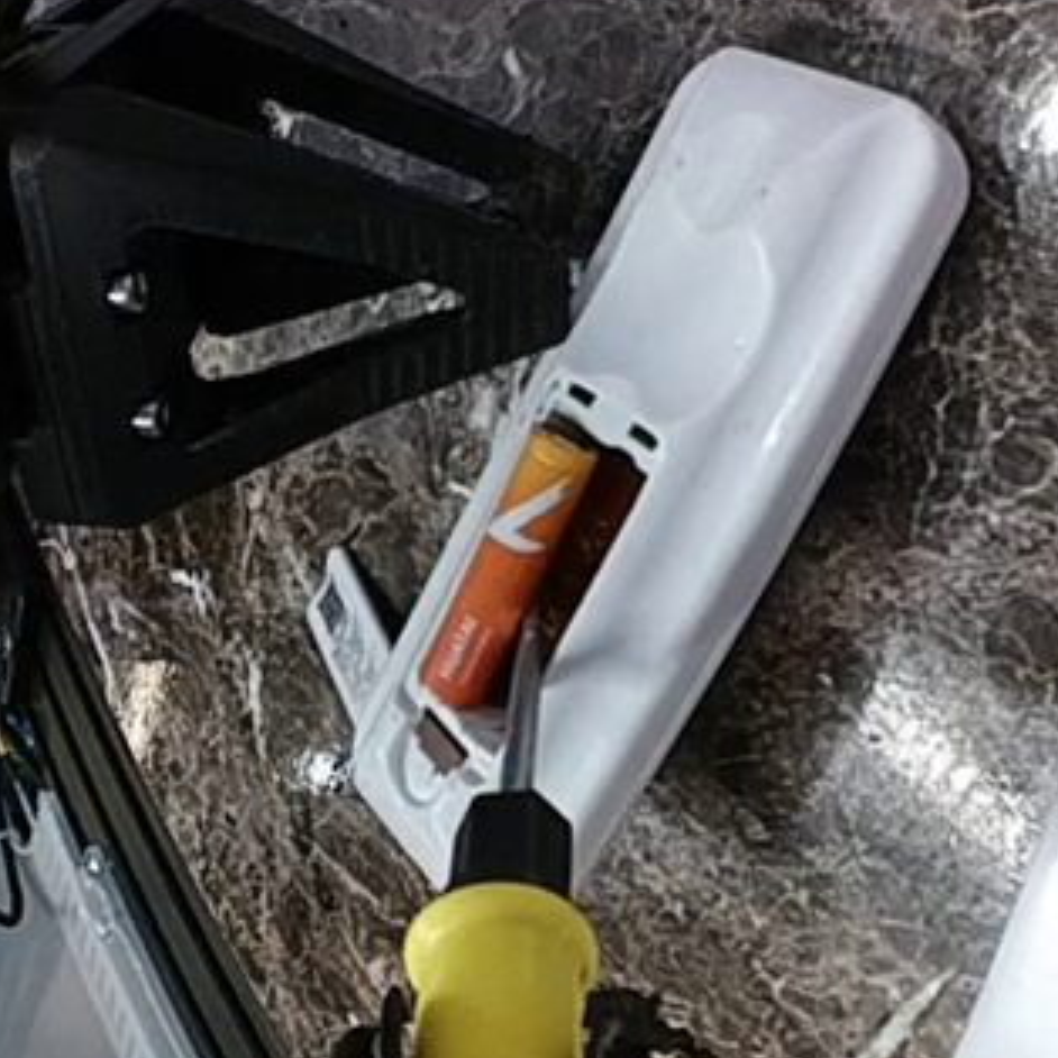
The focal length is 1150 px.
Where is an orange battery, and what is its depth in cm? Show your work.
Pixel: (486, 621)
Endpoints: (445, 705), (568, 442)
Apparent size = sqrt((568 - 445)**2 + (705 - 442)**2) = 290 px
Actual size ~ 4.4 cm
Distance = focal length * actual size / apparent size = 1150 * 4.4 / 290 = 17.4 cm
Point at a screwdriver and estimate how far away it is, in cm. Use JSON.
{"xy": [500, 958], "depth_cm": 9.8}
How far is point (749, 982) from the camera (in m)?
0.17
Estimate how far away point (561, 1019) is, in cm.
9.4
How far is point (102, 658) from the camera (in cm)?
39.9
